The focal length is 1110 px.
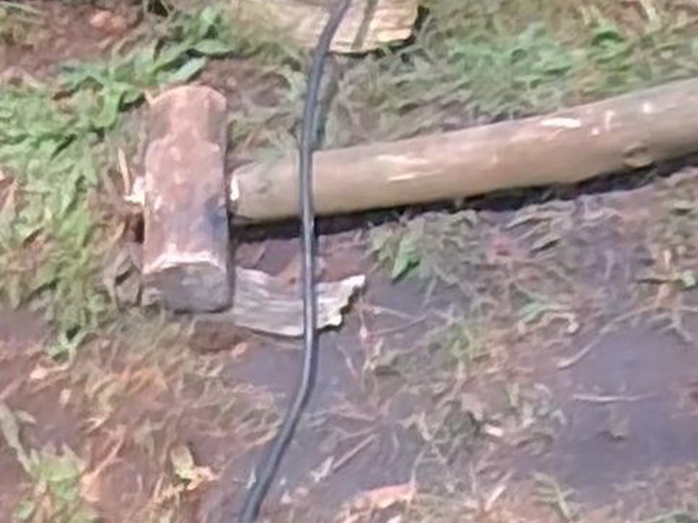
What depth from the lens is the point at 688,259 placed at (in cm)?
62.6

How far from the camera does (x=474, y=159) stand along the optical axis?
626mm

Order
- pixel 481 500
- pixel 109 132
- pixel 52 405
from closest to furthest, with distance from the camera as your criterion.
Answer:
pixel 481 500, pixel 52 405, pixel 109 132

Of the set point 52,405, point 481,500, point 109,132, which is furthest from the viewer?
point 109,132

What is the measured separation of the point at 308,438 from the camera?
0.591m

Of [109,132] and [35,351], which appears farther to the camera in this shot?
[109,132]

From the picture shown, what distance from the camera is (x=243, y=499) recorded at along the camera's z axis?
572 millimetres

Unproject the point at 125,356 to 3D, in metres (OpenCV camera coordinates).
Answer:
(-0.127, 0.054, 0.625)

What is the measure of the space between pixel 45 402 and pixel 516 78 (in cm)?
35.0

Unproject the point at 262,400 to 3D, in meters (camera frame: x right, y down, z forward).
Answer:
(-0.048, 0.076, 0.605)

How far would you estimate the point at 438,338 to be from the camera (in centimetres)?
60.9

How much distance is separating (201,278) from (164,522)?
133 millimetres

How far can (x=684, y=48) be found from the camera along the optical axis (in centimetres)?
71.1

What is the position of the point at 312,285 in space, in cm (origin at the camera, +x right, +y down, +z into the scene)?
(-2.0, 1.3, 62.0)

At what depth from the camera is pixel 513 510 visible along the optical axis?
0.551 metres

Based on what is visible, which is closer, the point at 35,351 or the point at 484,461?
the point at 484,461

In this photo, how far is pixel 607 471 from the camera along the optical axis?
563 millimetres

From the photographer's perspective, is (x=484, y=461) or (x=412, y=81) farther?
(x=412, y=81)

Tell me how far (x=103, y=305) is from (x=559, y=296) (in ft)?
0.857

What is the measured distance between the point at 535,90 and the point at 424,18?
91mm

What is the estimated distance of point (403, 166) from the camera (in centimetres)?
63.1

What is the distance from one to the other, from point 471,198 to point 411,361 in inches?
4.44

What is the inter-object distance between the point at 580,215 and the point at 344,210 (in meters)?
0.137
